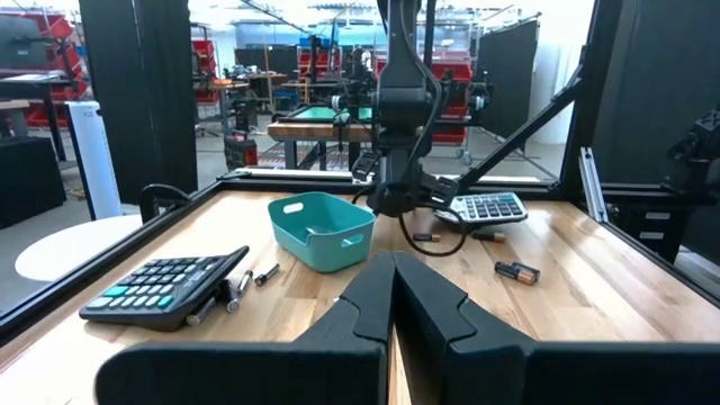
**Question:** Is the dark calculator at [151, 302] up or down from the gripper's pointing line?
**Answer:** In the end effector's frame, the vertical direction toward the dark calculator at [151, 302] is down.

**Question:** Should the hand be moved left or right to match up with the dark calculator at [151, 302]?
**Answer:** The dark calculator at [151, 302]? left.

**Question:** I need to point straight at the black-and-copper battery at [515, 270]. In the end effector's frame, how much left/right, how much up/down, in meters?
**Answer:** Move 0.18 m to the right and 0.18 m down.

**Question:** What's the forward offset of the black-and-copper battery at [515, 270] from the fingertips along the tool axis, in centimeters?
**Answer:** Roughly 30 cm ahead of the tips.

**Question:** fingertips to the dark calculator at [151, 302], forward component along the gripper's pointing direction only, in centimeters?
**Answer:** 21 cm along the approach axis.

